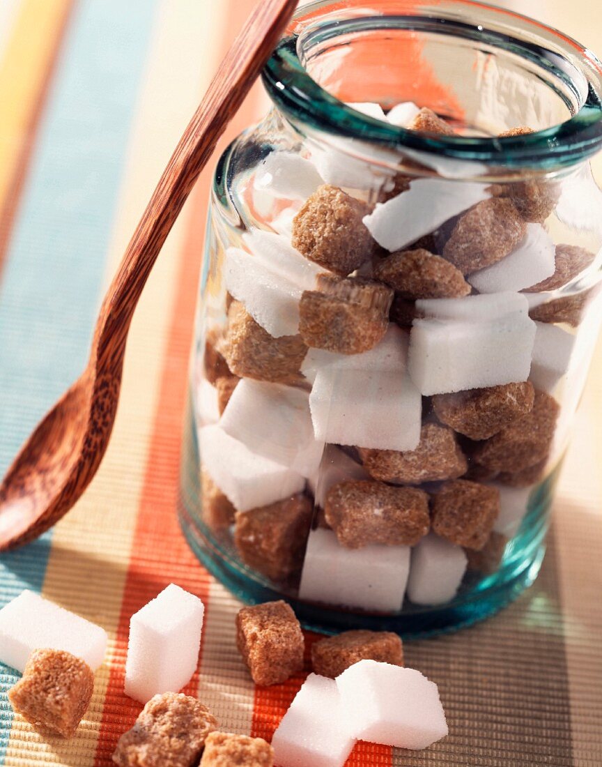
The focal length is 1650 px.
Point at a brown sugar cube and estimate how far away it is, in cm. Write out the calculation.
Pixel: (376, 514)
Endpoints: (325, 509), (429, 519)
Apparent size = √((429 - 325)² + (519 - 509)²) = 104 px
Real size ≈ 1.7 cm
Depth = focal length · real size / apparent size = 1650 · 1.7 / 104 = 27.0 cm
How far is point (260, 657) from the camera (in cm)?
26.8
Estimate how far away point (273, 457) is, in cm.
27.4
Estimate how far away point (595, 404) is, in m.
0.347
